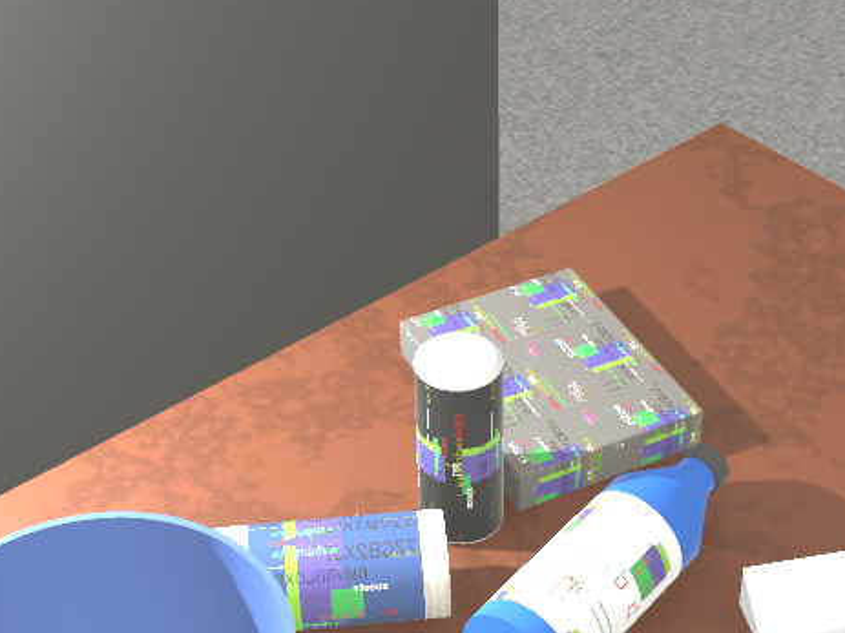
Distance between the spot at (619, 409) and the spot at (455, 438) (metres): 0.155 metres
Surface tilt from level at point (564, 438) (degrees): 0°
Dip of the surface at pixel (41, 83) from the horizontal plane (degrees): 90°
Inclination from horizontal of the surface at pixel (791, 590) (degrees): 0°
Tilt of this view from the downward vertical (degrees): 52°
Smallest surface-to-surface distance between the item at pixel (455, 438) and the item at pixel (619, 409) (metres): 0.008 metres
